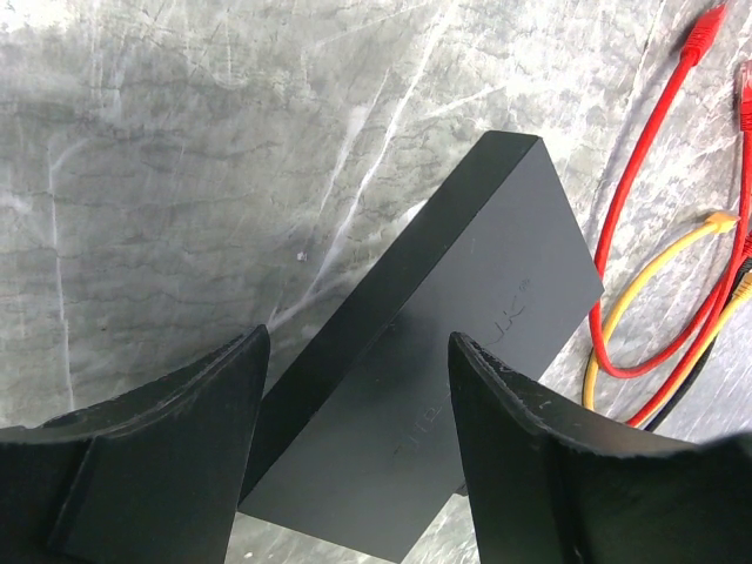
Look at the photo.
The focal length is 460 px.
Q: Is the red plug near column 706, row 28 left or right of the gripper, and by how much?
A: Right: 16 cm
Q: From the camera, how far is the red plug near column 706, row 28?
A: Around 22 cm
